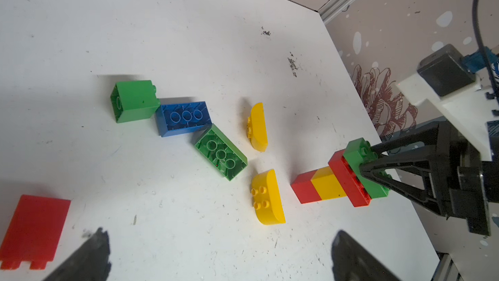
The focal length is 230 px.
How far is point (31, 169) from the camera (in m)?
0.20
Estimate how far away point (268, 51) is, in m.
0.49
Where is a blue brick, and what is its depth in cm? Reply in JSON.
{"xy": [180, 118], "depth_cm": 27.9}
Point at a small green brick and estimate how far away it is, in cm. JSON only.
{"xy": [360, 155], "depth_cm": 28.3}
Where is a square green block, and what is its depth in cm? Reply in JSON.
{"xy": [135, 102], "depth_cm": 23.9}
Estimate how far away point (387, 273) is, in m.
0.07
